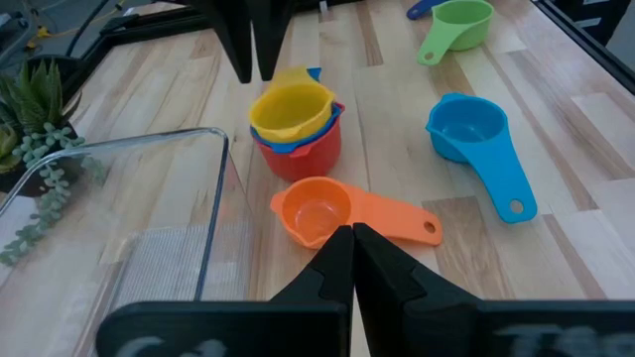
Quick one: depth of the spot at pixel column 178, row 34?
59.1 cm

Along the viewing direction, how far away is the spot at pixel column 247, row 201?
30.2 cm

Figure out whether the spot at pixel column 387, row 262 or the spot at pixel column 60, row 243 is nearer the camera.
the spot at pixel column 387, row 262

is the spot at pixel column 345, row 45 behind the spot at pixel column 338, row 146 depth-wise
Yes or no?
yes

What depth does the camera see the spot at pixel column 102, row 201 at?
33.8 cm

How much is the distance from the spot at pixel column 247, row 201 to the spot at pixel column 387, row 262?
24.2 cm

